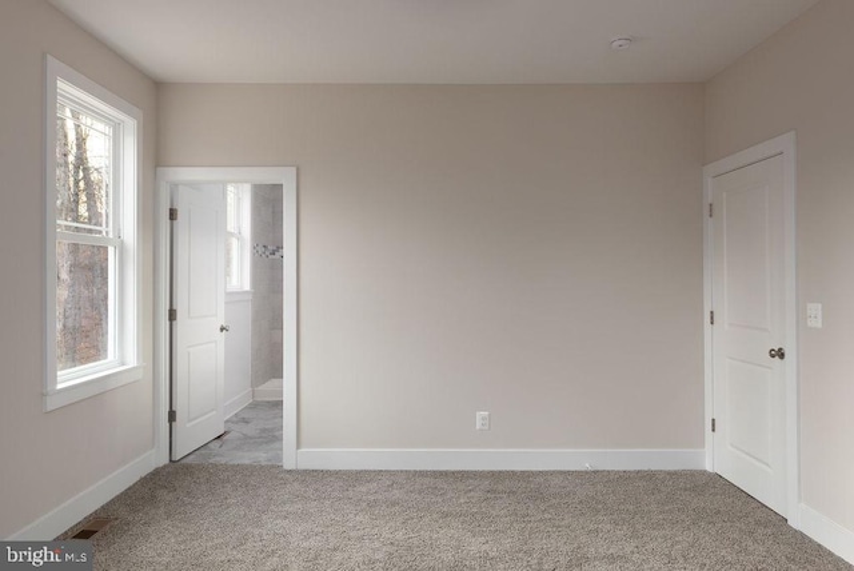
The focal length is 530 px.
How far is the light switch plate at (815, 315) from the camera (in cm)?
268.2
